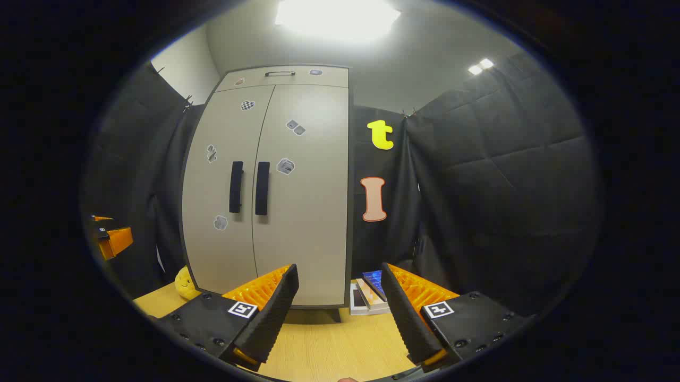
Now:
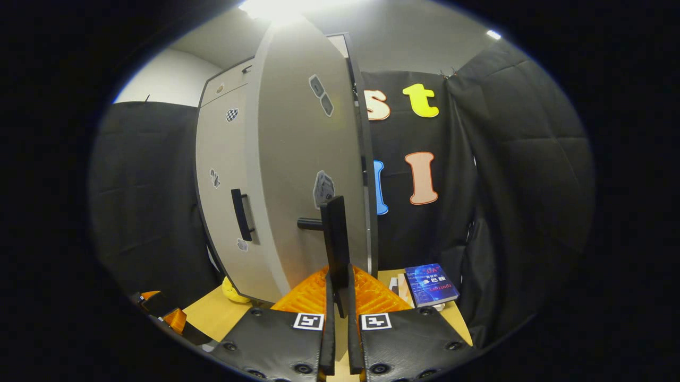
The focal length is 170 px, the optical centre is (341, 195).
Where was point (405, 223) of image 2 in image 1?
[358, 237]
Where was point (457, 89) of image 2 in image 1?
[412, 126]
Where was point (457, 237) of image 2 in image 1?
[403, 252]
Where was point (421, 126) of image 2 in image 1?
[377, 156]
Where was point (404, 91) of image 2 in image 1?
[368, 125]
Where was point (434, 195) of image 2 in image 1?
[383, 214]
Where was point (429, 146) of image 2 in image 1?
[381, 173]
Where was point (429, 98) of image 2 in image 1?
[387, 134]
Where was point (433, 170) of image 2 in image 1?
[383, 193]
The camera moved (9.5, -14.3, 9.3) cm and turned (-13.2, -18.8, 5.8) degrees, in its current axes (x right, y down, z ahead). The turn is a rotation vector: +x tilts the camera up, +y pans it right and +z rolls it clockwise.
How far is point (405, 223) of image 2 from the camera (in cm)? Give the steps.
Match in image 1: (358, 237)
Lens distortion: too large to triangulate
Depth by eye ≈ 89.0 cm
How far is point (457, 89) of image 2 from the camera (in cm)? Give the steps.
Match in image 1: (412, 126)
Lens distortion: too large to triangulate
Depth by eye ≈ 61.8 cm
